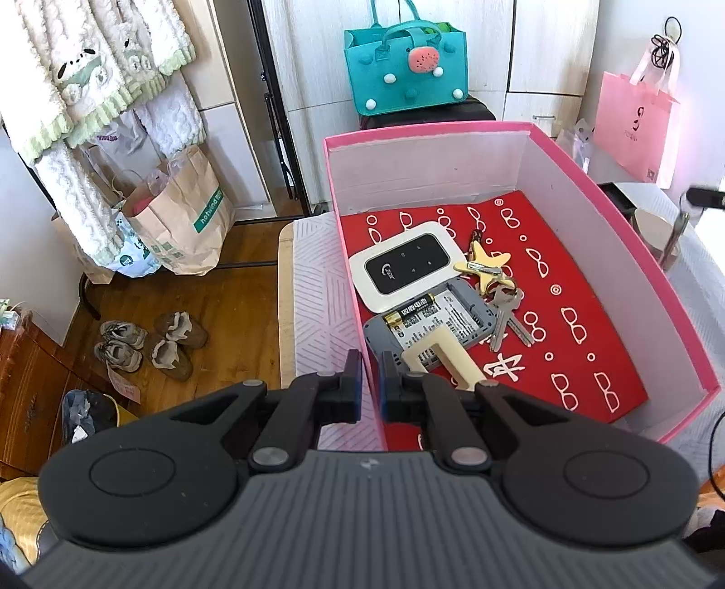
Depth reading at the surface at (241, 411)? roughly 7.2 centimeters
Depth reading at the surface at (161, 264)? roughly 101.9 centimeters
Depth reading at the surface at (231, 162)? roughly 112.3 centimeters
